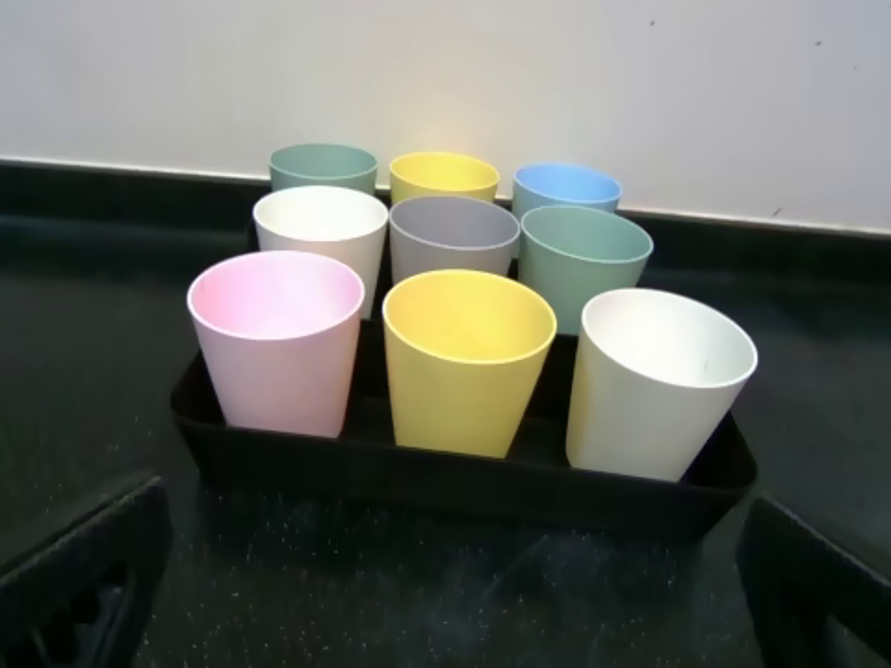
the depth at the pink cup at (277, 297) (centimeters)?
about 29.5 centimeters
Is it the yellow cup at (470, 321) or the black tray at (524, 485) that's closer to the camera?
the black tray
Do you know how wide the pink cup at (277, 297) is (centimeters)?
about 6.8 centimeters
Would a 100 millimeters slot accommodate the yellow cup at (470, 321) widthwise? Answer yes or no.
yes
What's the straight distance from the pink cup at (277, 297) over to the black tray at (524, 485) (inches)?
about 5.8 inches
